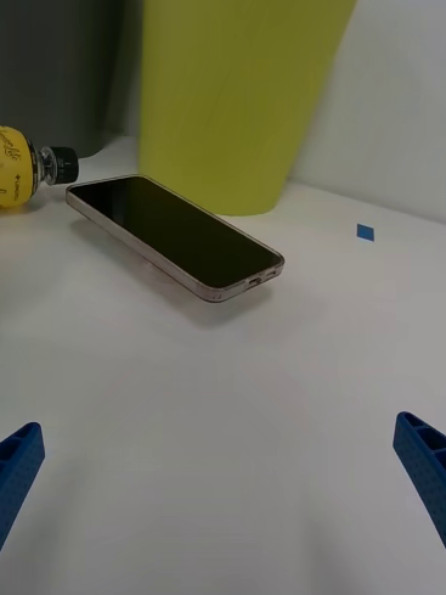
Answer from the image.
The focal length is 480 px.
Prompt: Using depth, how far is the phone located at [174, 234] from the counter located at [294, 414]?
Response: 148 millimetres

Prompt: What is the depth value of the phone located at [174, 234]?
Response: 334 millimetres

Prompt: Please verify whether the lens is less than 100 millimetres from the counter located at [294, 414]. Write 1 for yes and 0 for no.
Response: 0

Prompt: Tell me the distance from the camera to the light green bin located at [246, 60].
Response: 392 millimetres

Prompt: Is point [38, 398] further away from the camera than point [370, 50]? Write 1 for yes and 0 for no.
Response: 0

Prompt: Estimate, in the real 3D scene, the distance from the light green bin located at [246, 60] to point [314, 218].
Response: 190 millimetres

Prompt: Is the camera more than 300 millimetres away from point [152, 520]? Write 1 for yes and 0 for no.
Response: 0

